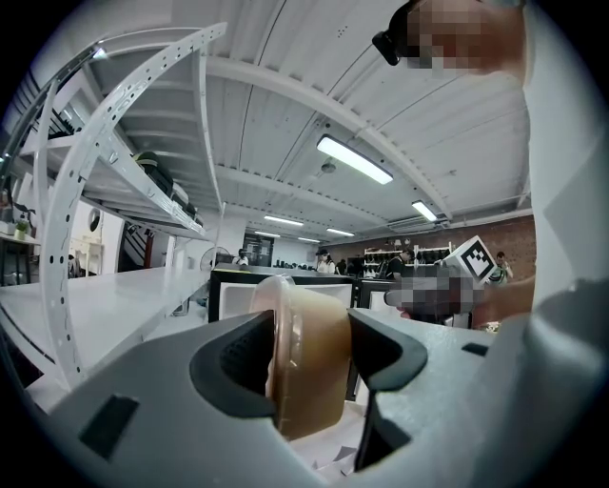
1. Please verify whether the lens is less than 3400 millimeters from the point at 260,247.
nope
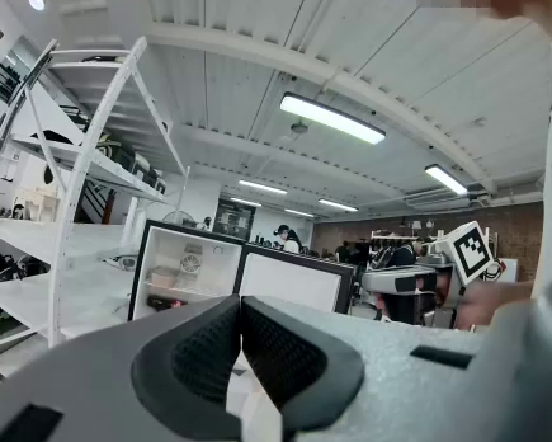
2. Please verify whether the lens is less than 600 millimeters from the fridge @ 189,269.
nope
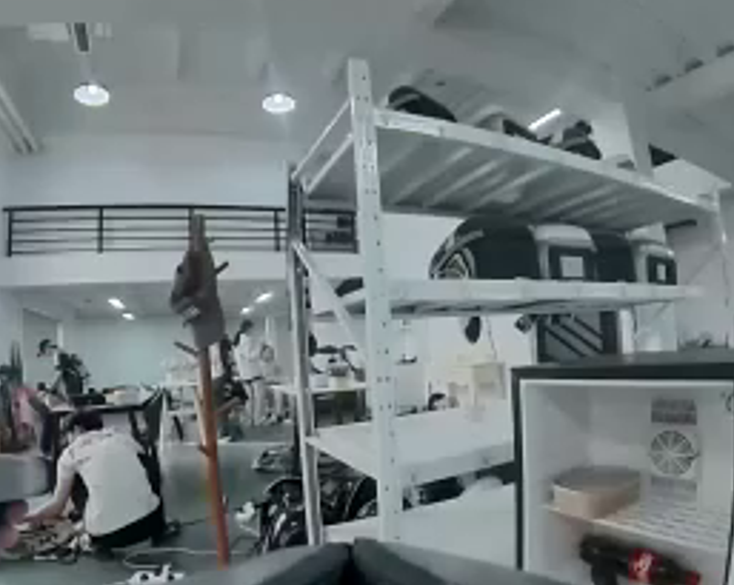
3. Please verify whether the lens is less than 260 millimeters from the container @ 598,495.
nope
